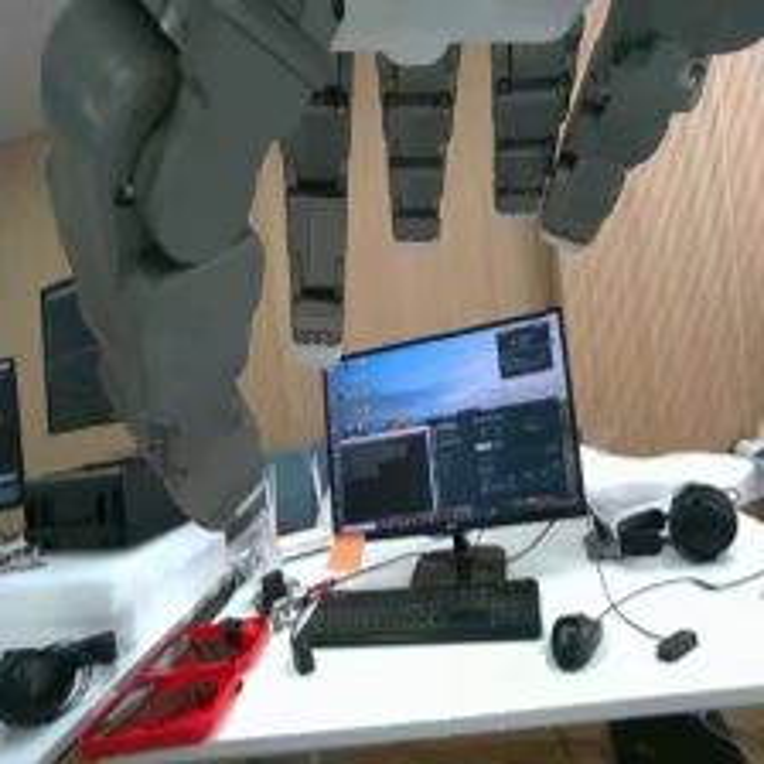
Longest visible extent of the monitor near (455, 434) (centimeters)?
53.7

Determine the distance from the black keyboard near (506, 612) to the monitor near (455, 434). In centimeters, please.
30.5

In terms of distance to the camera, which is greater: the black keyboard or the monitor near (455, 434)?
monitor

